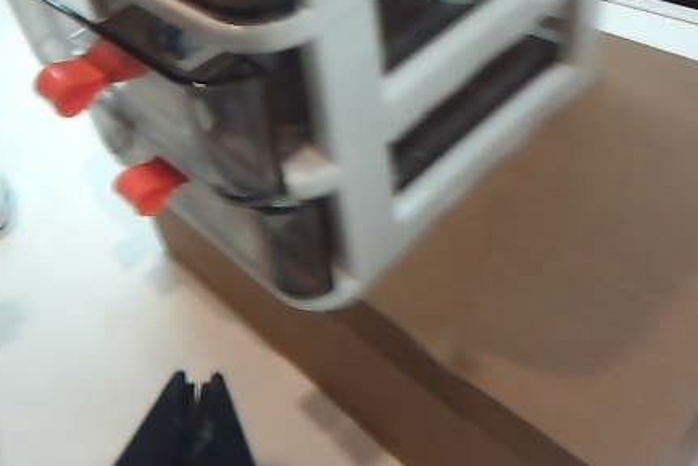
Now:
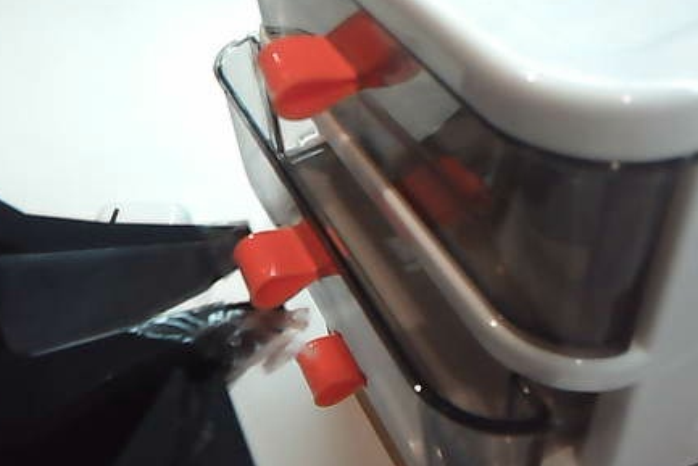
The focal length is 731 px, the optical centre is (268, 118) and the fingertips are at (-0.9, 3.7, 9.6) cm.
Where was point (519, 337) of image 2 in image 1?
[235, 25]
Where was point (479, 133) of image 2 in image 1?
out of view
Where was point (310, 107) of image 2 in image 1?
out of view
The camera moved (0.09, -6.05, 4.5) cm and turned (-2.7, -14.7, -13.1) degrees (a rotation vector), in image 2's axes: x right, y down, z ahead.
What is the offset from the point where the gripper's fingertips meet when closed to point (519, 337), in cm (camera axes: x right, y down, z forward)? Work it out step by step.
Same point in image 1: (235, 25)
Lens distortion: small
Corrected for the turn = (235, 25) rotated by (2.7, 14.7, 13.1) degrees = (451, 4)
Parallax in y = 4 - 337 = -333 px
Pixels from centre = 4 - 118 = -114 px
Depth = (focal length * move down - pixels from centre * move ahead) / parallax = (731 * (-6.05) - (-114) * 4.5) / (-333) = (-4422.55 - (-513)) / (-333) = -3909.55 / (-333) = 11.7 cm
Right of the camera = (x - centre x) * depth / focal length = (519 - 268) * 11.7 / 731 = 4.0 cm
Down from the camera = (y - centre y) * depth / focal length = (337 - 118) * 11.7 / 731 = 3.5 cm
From the fingertips = (right, down, depth) - fingertips = (4.0, 3.5, 11.7) - (-0.9, 3.7, 9.6) = (4.9, -0.2, 2.1) cm
Between the fingers? no
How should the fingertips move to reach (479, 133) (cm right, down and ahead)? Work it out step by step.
Same point in image 1: out of view, so can't triangulate
Estimated depth ~ 10.8 cm
Right of the camera = (x - centre x) * depth / focal length = (479 - 268) * 10.8 / 731 = 3.1 cm
Down from the camera = (y - centre y) * depth / focal length = (133 - 118) * 10.8 / 731 = 0.2 cm
From the fingertips = (right, down, depth) - fingertips = (3.1, 0.2, 10.8) - (-0.9, 3.7, 9.6) = (4.0, -3.5, 1.2) cm
Between the fingers? no
